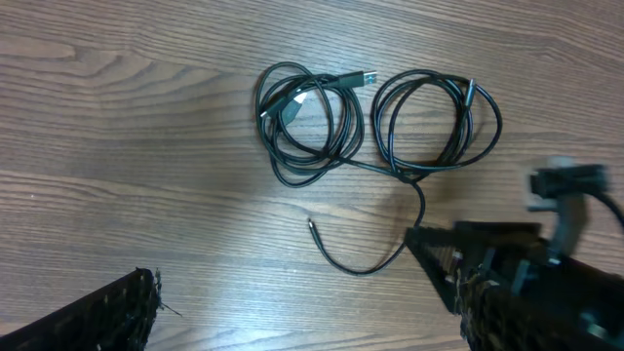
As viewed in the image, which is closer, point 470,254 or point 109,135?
point 470,254

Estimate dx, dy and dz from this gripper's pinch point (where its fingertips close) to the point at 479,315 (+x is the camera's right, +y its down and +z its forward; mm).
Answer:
(47, 5, -8)

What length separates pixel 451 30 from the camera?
1.104ft

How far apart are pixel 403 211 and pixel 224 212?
0.202 metres

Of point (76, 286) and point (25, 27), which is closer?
point (25, 27)

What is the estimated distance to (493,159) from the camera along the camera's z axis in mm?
376

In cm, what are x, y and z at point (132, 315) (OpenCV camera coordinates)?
(-4.8, 3.7, 8.4)

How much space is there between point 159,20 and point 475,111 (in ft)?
1.121

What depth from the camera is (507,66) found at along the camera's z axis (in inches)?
13.97

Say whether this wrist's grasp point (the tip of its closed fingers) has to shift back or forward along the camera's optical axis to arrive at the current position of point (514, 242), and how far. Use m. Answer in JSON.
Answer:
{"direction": "forward", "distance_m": 0.128}

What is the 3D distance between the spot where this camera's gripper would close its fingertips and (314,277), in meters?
0.287

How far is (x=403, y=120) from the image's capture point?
34.8 centimetres

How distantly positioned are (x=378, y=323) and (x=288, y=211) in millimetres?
190

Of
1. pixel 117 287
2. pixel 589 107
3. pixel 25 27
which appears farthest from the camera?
pixel 589 107

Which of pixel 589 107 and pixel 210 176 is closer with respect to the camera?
pixel 210 176

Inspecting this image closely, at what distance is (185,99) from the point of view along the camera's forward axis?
12.14 inches

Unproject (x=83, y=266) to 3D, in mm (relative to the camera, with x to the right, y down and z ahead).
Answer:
(-238, 94, 325)

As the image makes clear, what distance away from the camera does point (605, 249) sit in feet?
1.414

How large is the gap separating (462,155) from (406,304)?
0.645 ft

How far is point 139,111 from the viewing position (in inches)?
11.97

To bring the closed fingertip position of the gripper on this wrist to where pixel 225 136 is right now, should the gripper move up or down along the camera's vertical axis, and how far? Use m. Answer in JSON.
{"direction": "up", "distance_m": 0.073}

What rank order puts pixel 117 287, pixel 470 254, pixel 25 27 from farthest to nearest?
pixel 25 27 → pixel 470 254 → pixel 117 287

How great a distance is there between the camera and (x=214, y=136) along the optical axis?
320 mm

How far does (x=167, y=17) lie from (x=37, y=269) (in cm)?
28.3

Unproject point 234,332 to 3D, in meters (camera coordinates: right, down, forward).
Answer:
(-0.092, 0.183, 0.368)

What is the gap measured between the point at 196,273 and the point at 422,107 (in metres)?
0.308

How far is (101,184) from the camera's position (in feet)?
1.023
